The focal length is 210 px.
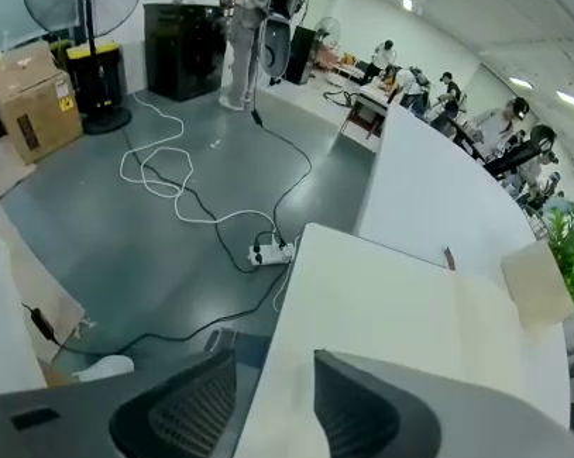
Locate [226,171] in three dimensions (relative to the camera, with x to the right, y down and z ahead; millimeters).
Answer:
(-377, -368, 1284)

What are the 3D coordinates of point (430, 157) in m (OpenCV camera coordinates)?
(0.305, -0.155, 0.400)

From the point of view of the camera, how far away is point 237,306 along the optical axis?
813 mm

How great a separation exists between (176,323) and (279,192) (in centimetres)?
92.9

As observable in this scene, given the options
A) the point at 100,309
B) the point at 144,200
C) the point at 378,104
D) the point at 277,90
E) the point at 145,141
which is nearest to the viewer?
the point at 100,309

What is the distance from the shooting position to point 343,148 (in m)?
1.966

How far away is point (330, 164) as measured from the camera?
5.619 feet

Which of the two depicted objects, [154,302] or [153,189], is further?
[153,189]

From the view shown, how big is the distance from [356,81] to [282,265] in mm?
6321

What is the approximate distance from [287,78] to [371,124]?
2.445 meters

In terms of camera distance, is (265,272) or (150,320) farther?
(265,272)

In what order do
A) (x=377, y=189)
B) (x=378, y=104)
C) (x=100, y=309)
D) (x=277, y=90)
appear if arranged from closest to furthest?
(x=377, y=189)
(x=100, y=309)
(x=378, y=104)
(x=277, y=90)

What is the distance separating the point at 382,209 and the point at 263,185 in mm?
1136

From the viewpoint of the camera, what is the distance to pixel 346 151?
1956 millimetres

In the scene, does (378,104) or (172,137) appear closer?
(172,137)

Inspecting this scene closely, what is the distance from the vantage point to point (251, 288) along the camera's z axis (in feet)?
2.889

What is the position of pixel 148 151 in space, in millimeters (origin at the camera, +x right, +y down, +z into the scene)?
(-888, -522, 1189)

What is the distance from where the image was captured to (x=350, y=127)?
89.30 inches

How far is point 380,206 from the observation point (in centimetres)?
22.5

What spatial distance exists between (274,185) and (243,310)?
812 millimetres

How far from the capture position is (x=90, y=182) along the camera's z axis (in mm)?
921

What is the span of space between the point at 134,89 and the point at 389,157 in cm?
247.5

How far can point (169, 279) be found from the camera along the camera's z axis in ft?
2.583
